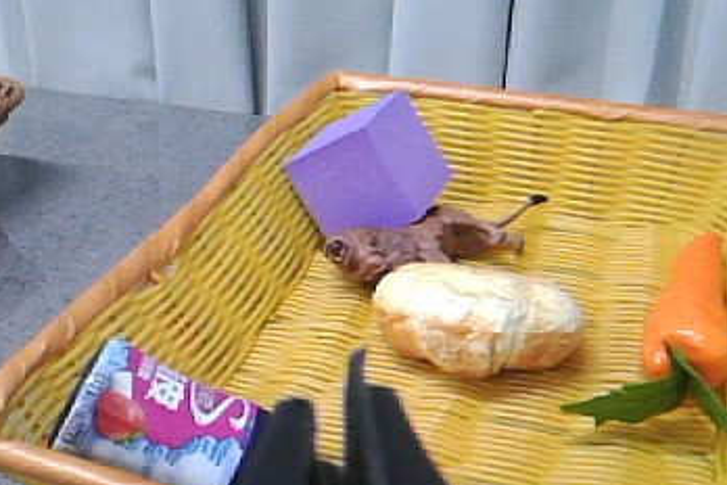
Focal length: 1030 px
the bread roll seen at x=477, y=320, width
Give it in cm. Around 5.0 cm
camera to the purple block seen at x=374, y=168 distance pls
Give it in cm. Around 54.0 cm
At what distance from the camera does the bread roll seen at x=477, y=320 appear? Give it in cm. Around 45.0 cm
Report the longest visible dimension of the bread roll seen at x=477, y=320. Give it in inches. Around 3.7 in
